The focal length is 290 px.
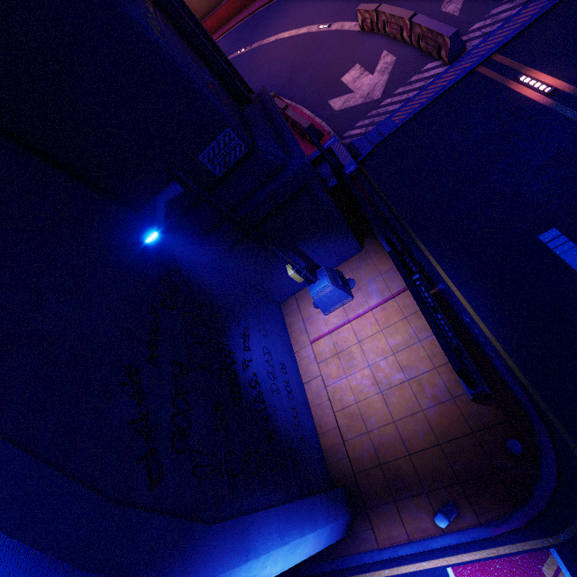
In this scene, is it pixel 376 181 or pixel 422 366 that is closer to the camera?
pixel 422 366

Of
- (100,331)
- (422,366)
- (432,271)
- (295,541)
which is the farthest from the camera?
(432,271)

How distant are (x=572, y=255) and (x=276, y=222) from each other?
651 centimetres

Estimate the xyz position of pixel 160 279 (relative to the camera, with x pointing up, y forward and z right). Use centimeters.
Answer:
(20, 608, -269)

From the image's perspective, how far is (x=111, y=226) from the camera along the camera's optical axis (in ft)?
18.9

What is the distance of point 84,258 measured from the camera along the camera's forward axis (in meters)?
4.87

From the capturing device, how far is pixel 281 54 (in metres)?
18.7

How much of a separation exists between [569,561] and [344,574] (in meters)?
4.15

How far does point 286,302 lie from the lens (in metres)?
10.1

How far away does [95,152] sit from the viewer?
5492 millimetres

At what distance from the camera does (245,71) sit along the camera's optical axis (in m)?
21.3

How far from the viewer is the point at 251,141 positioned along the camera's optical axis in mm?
6117

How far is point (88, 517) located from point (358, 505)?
570 cm

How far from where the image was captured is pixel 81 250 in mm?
4910

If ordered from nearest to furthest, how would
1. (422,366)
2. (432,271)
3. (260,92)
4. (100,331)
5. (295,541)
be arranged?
1. (100,331)
2. (295,541)
3. (422,366)
4. (432,271)
5. (260,92)

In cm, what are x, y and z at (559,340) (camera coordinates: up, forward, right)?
(-103, 573, 538)

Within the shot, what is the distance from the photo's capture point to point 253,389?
6.55 meters

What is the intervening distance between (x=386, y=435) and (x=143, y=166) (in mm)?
7940

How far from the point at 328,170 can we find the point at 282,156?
5.77 m

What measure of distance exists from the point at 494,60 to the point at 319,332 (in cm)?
1012

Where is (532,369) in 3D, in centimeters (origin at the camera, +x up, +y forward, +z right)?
(-162, 580, 491)

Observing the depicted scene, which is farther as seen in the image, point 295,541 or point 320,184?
point 320,184

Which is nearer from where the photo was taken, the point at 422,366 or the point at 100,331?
the point at 100,331
